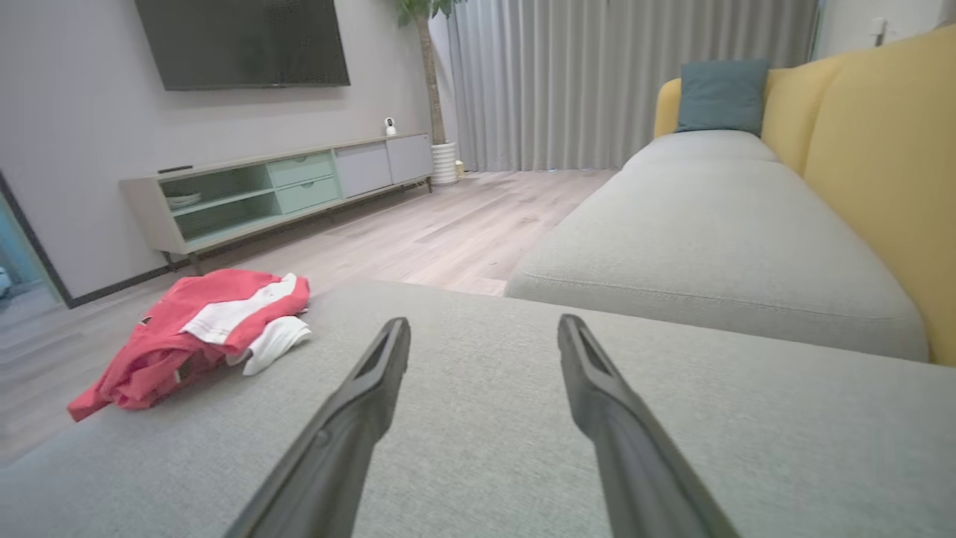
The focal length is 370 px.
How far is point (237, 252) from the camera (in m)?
2.110
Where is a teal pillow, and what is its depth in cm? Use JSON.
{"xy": [721, 84], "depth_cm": 207.1}
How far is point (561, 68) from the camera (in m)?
3.241
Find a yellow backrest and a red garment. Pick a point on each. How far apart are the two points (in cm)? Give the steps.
Yellow backrest: at (881, 158), depth ≈ 63.1 cm
Red garment: at (220, 305), depth ≈ 37.5 cm
Offset across the image ≈ 103.6 cm
Depth offset = 63.1 − 37.5 = 25.6 cm
Distance = √(offset across the image² + depth offset²) = √(103.6² + 25.6²) = 106.7 cm
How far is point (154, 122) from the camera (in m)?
1.776
